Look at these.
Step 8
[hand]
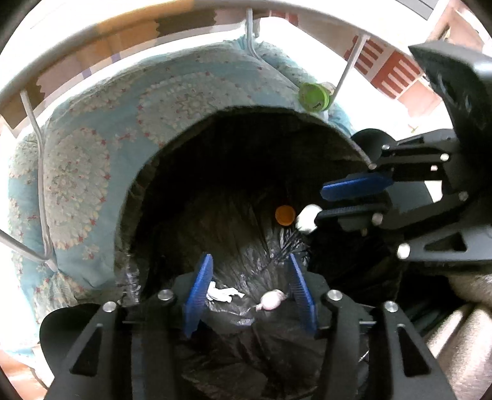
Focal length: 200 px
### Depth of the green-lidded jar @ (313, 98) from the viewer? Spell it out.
Fifteen inches.

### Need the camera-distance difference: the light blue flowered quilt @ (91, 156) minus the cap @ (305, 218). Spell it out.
Five inches.

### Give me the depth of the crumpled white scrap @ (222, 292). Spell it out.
Nine inches.

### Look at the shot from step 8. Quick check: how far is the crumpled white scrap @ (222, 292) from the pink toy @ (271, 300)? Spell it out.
Three inches.

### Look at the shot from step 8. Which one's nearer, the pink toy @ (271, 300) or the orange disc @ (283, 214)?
The pink toy.

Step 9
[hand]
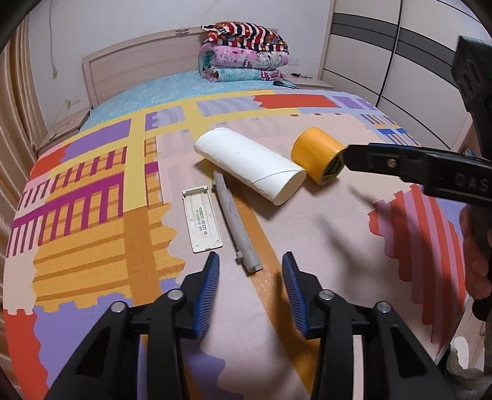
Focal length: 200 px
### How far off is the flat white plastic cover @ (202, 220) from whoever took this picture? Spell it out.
Six inches.

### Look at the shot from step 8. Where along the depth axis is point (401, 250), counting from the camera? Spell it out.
Three inches.

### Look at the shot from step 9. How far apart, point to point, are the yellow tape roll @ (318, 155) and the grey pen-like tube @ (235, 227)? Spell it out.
Four inches.

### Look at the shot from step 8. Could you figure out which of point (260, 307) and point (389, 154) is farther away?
Point (260, 307).

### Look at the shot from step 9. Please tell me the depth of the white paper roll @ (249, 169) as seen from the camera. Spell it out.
Six inches.

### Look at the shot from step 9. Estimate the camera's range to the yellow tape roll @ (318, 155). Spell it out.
Seven inches.

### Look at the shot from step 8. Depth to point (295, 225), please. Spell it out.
Twelve inches.

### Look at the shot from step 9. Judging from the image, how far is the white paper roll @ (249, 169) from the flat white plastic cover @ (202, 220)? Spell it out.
Two inches.

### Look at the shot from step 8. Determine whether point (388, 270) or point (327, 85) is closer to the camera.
Point (388, 270).

